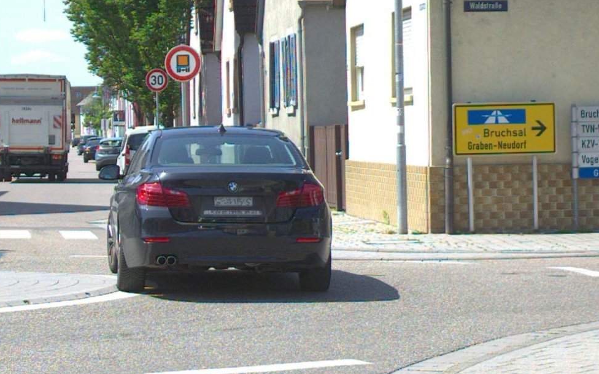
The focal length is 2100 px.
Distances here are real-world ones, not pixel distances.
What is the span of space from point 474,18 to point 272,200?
1161cm

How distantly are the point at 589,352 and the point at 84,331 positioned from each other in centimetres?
380

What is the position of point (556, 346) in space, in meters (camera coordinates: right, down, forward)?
(1.73, 1.06, 14.23)

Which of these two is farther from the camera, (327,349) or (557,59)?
(557,59)

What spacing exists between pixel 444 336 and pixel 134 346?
2233 mm

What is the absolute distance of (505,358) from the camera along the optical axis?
13742 mm

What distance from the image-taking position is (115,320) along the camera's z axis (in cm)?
1620

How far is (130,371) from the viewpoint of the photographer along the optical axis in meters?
13.0

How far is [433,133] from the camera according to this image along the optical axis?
2969 cm

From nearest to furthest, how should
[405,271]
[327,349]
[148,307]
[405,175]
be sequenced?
[327,349]
[148,307]
[405,271]
[405,175]

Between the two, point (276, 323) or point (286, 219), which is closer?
point (276, 323)

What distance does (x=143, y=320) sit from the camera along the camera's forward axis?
639 inches

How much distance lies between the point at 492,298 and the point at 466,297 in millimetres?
222

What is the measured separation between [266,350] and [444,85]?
48.8 ft

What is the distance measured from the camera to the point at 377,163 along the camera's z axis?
3499 cm

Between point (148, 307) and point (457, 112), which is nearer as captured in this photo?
point (148, 307)

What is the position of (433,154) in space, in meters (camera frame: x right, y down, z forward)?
(1.89, -0.46, 29.72)

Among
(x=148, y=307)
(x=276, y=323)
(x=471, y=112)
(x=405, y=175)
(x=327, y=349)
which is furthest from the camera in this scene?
(x=405, y=175)

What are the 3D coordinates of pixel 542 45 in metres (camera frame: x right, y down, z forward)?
(3.28, -1.90, 28.52)

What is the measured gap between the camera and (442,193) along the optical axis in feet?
93.8

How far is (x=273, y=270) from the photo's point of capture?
57.1ft

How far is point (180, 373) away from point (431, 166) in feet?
55.6

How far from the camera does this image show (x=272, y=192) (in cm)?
1734
